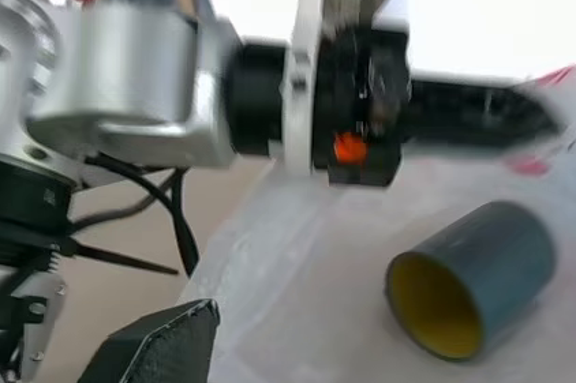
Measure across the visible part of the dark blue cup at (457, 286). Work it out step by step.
True size ≈ 10.3 cm
Edge pixels: (409, 336), (531, 213)
Size in the image = √((531 - 409)² + (336 - 213)²) = 173 px
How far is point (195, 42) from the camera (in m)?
0.206
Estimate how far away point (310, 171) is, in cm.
21.6
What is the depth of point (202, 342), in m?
0.096
